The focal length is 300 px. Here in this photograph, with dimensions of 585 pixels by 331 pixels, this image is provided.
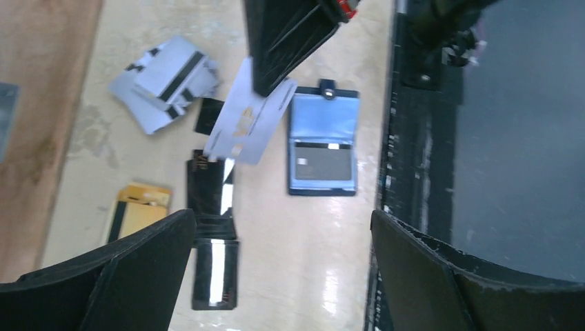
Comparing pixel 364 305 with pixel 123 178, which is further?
pixel 364 305

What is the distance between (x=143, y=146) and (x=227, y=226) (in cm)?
15.8

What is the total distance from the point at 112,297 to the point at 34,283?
0.022 m

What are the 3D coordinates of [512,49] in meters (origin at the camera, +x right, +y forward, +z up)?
(0.389, 0.528, 0.214)

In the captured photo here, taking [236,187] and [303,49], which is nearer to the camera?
[303,49]

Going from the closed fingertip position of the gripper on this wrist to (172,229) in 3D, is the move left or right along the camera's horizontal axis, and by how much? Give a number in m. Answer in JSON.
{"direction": "left", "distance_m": 0.043}

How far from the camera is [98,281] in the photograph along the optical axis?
7.5 cm

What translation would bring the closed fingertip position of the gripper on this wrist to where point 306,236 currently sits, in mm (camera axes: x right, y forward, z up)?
(21, 272, -73)

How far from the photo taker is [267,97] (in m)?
0.247

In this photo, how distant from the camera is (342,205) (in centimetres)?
43.7

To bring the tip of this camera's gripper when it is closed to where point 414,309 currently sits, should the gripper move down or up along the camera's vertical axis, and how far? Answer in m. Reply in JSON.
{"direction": "down", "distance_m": 0.021}

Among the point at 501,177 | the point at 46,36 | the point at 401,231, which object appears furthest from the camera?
the point at 501,177

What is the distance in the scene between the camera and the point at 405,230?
0.111m

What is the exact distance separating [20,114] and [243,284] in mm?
352

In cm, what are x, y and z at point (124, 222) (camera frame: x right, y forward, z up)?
(-21.0, 35.7, -6.6)

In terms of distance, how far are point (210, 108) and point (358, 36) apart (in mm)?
266

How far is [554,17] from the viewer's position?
1.826 ft

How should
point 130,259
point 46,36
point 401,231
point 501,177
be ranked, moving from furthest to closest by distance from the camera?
point 501,177
point 46,36
point 401,231
point 130,259

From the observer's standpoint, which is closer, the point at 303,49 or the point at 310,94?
the point at 303,49

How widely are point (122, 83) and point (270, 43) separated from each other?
0.860 feet

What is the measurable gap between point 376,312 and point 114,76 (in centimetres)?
49.2

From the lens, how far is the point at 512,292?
0.053 m

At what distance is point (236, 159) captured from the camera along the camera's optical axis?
0.264m

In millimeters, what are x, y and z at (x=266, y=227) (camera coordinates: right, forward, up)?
(-43, 412, -82)

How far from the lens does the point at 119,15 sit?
0.417 m

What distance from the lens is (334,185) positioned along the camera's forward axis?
1.406 feet

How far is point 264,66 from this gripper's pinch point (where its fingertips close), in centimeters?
13.0
